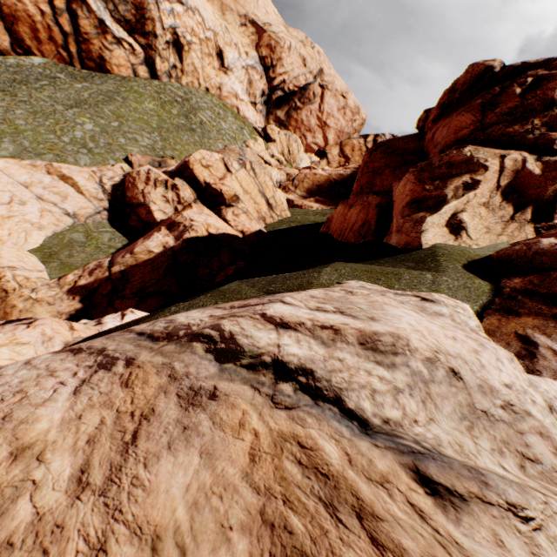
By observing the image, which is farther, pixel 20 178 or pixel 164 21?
pixel 164 21

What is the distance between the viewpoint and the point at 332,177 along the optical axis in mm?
37906

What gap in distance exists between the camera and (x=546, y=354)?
3828mm

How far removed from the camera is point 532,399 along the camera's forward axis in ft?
6.76

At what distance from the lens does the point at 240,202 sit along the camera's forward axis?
24.2m

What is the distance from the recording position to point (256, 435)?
1577 millimetres

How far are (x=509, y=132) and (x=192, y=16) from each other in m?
49.4

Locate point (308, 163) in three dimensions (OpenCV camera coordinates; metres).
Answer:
(6.01, -23.07, 55.72)

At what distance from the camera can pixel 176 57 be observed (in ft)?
133

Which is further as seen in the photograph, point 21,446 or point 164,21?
point 164,21

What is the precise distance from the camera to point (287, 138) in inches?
2013

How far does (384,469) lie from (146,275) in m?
16.5

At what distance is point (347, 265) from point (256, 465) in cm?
576

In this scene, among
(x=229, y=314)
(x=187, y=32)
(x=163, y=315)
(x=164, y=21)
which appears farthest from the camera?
(x=187, y=32)

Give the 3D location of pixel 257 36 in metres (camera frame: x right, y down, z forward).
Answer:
(-3.97, -45.01, 51.91)

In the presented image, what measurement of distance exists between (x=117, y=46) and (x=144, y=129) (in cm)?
1486

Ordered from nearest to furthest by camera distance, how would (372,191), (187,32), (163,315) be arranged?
1. (163,315)
2. (372,191)
3. (187,32)

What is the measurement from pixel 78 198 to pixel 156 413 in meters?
25.0

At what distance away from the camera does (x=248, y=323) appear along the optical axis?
8.45 ft

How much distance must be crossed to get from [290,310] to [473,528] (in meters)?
1.91

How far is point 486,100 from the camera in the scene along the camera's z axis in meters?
9.37

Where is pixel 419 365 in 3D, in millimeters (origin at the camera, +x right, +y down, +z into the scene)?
(1043, 649, 2066)

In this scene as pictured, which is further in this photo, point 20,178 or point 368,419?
point 20,178
